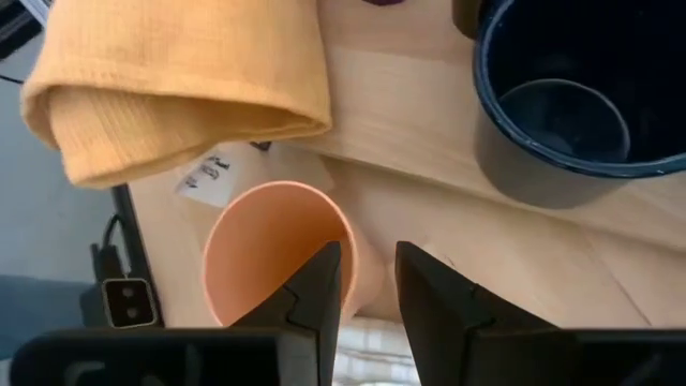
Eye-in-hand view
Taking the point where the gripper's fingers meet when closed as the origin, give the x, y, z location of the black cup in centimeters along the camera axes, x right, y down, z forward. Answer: 13.0, -9.7, 9.0
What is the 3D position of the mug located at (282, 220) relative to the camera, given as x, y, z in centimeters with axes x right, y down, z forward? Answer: -3.1, 1.4, 19.5
